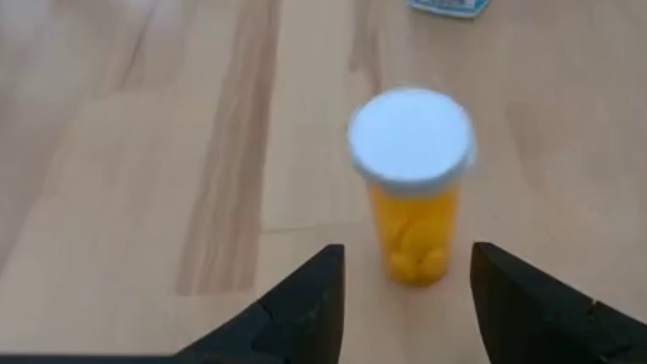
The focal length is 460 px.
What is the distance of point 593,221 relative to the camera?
0.464 ft

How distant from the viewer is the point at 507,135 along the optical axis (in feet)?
0.549

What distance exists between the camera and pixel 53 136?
21.4cm

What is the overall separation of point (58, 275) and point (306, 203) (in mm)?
92

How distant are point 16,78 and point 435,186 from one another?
23.7cm

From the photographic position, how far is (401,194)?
4.01 inches

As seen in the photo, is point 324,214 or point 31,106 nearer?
point 324,214

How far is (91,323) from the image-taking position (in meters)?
0.158

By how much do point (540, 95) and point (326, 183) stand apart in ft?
0.300

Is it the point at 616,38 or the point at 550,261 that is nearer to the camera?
the point at 550,261

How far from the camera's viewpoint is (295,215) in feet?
0.542

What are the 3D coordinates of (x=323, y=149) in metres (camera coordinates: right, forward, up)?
(0.000, 0.180, 0.013)

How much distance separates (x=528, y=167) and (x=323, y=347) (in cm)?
11.3

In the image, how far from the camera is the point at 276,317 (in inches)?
2.73

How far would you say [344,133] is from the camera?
18.2 centimetres

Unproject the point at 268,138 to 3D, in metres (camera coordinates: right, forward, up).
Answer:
(-0.022, 0.189, 0.018)

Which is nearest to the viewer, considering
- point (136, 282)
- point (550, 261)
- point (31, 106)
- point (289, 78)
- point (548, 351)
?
point (548, 351)

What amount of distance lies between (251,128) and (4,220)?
103 millimetres

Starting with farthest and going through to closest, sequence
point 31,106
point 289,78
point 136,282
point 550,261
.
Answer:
point 31,106
point 289,78
point 136,282
point 550,261

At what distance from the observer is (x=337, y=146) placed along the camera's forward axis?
0.179 m

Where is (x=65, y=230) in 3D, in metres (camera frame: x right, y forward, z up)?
(-0.097, 0.182, -0.018)

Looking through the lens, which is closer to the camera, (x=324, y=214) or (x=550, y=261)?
(x=550, y=261)

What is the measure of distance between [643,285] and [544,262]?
2.8 cm
